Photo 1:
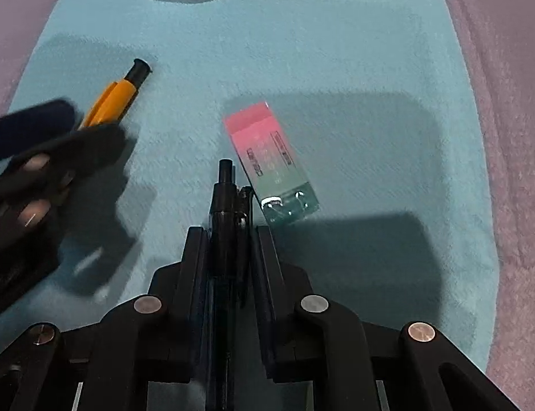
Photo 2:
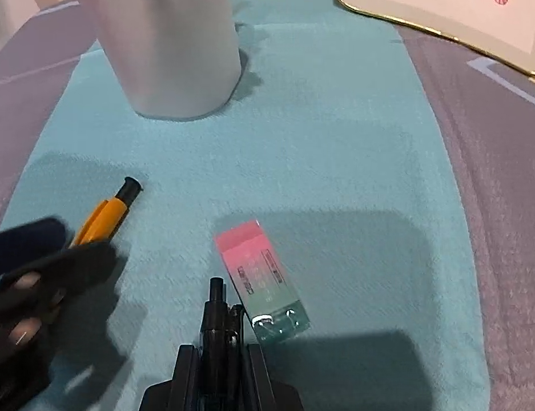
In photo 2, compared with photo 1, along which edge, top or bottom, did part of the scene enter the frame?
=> top
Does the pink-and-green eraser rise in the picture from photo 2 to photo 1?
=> yes
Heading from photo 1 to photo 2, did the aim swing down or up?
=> up
